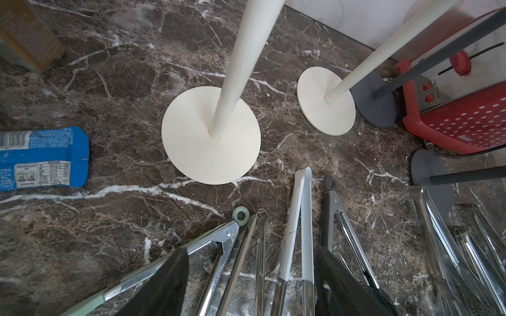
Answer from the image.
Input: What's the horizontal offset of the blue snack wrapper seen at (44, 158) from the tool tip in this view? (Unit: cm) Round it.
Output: 21 cm left
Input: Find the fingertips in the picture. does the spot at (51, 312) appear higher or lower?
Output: lower
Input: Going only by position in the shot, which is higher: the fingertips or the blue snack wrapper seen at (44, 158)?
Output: the blue snack wrapper seen at (44, 158)
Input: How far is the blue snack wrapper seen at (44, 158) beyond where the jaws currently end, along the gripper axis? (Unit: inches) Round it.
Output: ~4 in
